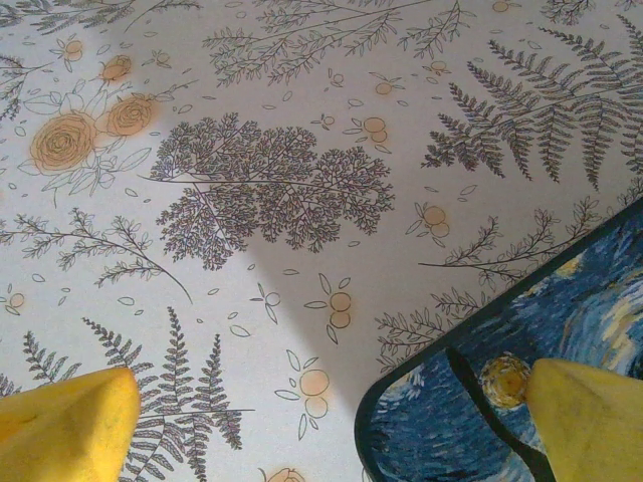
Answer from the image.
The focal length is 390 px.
Input: what is distance of pixel <182, 351> to the camera
Output: around 18.0cm
Input: Report the point-to-point distance between pixel <453, 275> and pixel <192, 288>.
Output: around 12.4cm
Input: What is the direct line distance between pixel <375, 151> and pixel <182, 351>?
Output: around 13.7cm
Input: For pixel <386, 201> and pixel <208, 89>, which is farther from the camera?
Output: pixel <208, 89>
Input: What distance is pixel <559, 38> from the camera at?
Output: around 21.7cm
Input: Compute the depth of pixel <192, 288> in camera coordinates.
Output: around 19.0cm
